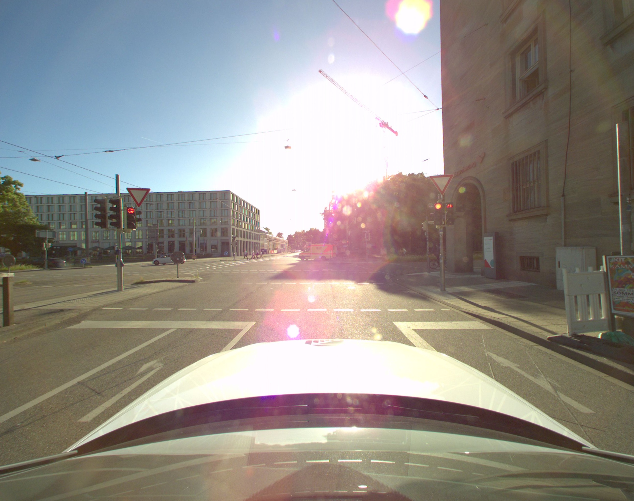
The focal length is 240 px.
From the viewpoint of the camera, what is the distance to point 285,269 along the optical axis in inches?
745

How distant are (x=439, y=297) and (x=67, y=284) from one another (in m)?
17.6

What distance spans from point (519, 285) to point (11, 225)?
61.4 meters

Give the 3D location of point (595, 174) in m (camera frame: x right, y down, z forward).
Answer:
(7.46, -2.00, 6.46)

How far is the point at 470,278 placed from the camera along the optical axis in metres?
10.5

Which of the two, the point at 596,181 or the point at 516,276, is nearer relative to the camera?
the point at 596,181

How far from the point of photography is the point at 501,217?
32.6 feet

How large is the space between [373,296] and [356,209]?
1624 inches

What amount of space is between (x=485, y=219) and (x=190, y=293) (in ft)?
42.1

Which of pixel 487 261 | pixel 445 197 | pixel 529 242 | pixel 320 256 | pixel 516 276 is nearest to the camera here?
pixel 529 242

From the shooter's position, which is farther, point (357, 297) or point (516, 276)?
point (516, 276)

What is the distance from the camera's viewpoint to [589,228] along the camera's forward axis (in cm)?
661

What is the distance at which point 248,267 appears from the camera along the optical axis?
70.1 ft

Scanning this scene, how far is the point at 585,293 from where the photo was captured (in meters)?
3.68

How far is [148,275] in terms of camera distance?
1632cm

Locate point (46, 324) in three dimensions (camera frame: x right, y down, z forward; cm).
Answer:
(-577, 156, 499)

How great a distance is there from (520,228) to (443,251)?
8647 millimetres

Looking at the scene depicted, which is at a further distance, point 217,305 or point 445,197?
point 445,197

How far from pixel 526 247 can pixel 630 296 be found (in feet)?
20.1

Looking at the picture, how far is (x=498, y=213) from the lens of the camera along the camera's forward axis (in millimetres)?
10100

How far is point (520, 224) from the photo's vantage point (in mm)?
8956

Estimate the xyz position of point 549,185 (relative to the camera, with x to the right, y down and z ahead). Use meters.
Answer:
(7.47, -2.05, 7.76)

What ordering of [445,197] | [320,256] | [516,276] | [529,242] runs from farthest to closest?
[320,256]
[445,197]
[516,276]
[529,242]
